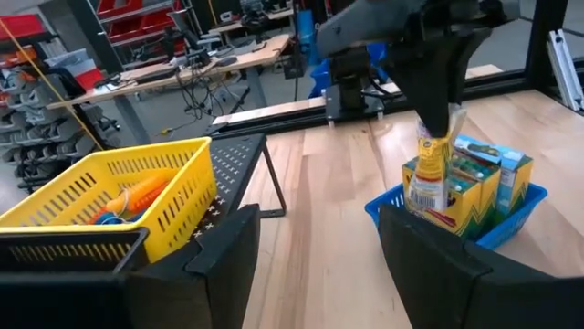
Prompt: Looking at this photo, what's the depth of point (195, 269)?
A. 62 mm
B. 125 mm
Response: A

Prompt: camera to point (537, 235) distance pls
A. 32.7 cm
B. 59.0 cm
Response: A

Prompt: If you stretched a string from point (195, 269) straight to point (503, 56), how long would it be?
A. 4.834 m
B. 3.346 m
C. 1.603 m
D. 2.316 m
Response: B

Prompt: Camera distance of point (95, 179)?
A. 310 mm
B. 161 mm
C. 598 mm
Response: A

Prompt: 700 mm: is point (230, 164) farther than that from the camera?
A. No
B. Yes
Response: A

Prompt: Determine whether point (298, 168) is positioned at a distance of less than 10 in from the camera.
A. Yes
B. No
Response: B

